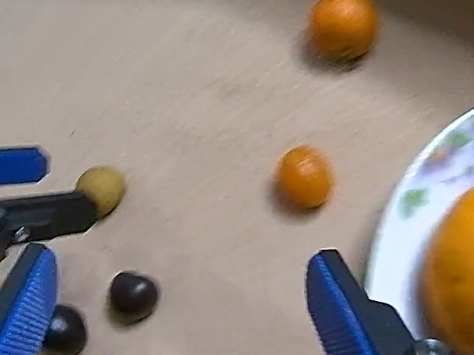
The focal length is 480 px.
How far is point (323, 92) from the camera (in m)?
0.244
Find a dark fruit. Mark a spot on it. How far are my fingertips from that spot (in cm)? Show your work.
Where the fingertips would meet: pixel (181, 265), depth ≈ 12.9 cm
Dark fruit: pixel (133, 292), depth ≈ 21.3 cm
Forward = object depth - fingertip depth = 21.3 - 12.9 = 8.4 cm
Right of the fingertips ≈ -2.1 cm
Down from the fingertips ≈ 3.7 cm
Total distance = sqrt(forward^2 + right^2 + down^2) = sqrt(8.4^2 + (-2.1)^2 + 3.7^2) = 9.4 cm
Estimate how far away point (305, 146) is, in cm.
23.3
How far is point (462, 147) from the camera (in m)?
0.180
